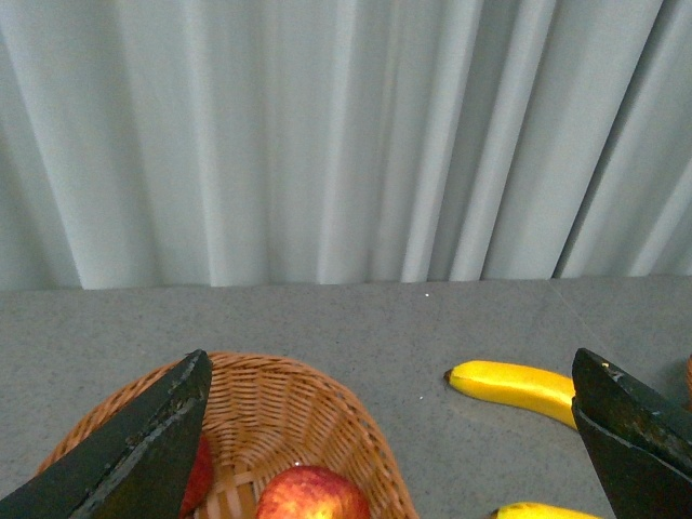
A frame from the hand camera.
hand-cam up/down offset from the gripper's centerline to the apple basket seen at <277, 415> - down: 22.9 cm
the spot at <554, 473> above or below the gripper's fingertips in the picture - below
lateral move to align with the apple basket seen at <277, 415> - left: 6.8 cm
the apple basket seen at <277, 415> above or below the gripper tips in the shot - below
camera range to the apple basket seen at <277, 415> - 37.3 cm
